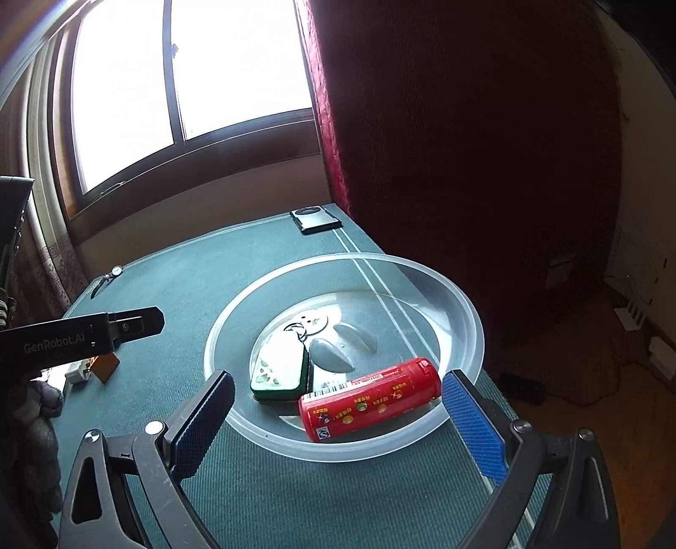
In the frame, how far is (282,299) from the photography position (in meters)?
0.285

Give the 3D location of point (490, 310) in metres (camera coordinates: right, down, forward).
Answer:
(0.512, 0.045, 0.779)

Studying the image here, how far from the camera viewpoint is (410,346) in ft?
0.720

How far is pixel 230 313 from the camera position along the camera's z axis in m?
0.234

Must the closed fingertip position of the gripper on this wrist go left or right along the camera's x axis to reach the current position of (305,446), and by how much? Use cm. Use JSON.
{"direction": "left", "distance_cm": 1.9}

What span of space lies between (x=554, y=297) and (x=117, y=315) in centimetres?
132.4

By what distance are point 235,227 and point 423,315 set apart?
506 millimetres

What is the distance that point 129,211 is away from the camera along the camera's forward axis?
24.61 inches

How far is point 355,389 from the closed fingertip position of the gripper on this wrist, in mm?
35

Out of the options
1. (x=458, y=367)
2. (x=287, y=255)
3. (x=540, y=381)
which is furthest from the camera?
(x=540, y=381)

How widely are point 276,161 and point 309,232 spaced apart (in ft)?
1.229

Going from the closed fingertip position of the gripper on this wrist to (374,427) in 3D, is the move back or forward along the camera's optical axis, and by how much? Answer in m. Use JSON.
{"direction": "forward", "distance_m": 0.023}

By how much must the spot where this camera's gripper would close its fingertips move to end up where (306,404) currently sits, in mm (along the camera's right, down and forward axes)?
(-22, 30, 22)

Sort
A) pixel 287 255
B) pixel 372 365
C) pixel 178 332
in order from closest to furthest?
1. pixel 372 365
2. pixel 178 332
3. pixel 287 255

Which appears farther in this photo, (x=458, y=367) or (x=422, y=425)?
(x=458, y=367)

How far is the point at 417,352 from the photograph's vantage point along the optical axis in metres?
0.212

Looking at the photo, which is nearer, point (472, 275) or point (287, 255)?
point (287, 255)

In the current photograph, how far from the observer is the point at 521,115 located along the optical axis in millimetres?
470

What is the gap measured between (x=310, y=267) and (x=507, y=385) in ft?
3.031

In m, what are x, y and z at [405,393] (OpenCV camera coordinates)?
(0.041, 0.060, 0.151)

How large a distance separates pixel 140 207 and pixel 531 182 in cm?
124.9

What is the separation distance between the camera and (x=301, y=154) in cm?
68.5

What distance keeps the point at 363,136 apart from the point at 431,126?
16.6cm

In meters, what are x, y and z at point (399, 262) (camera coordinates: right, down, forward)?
(0.065, -0.038, 0.276)

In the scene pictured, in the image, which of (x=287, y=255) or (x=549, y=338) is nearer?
(x=287, y=255)

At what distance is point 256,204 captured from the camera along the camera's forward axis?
28.71 inches

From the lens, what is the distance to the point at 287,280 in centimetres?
28.5
